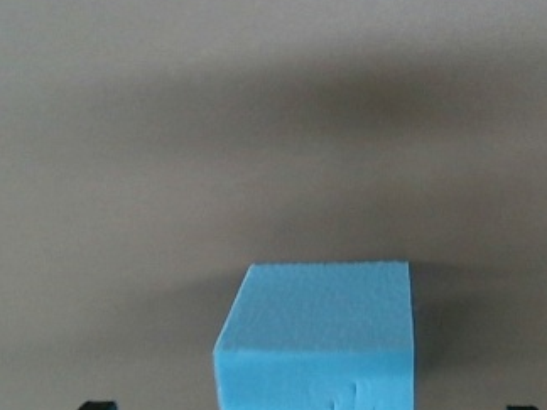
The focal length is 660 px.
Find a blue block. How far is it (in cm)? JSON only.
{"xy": [313, 350], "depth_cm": 19.2}
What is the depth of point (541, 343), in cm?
25.0
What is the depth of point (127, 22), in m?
0.217
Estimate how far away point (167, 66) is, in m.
0.221
